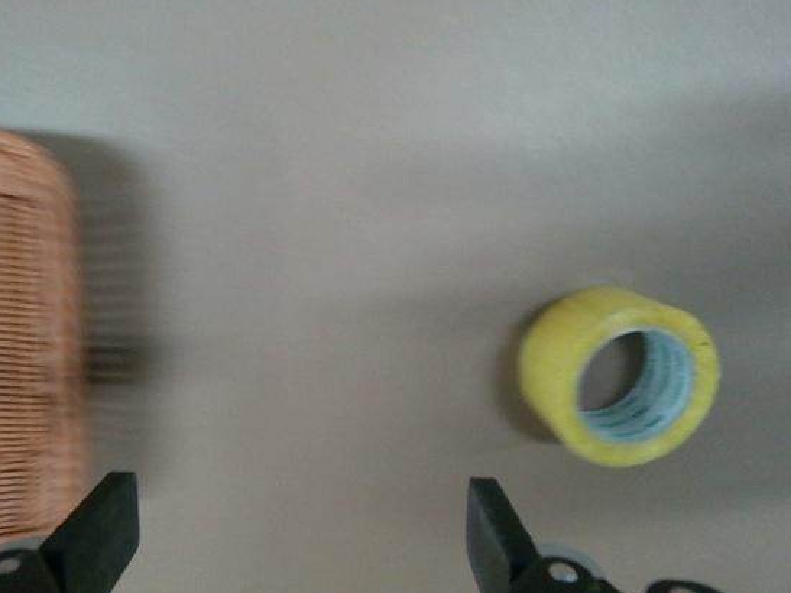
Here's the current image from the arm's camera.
Query: Tell me if the tape would slide into a 70 mm opening without touching the sides. Yes or no?
Result: no
